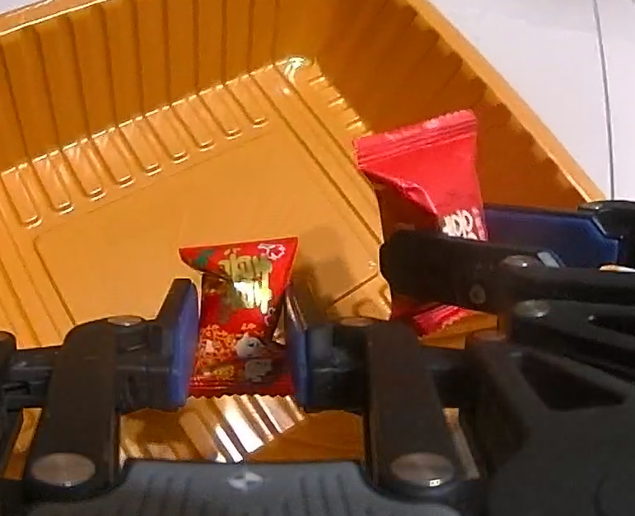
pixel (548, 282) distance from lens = 5.2 in
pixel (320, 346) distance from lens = 4.3 in
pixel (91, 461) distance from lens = 2.6 in
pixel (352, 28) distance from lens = 11.7 in
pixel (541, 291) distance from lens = 5.2 in
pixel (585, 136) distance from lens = 14.6 in
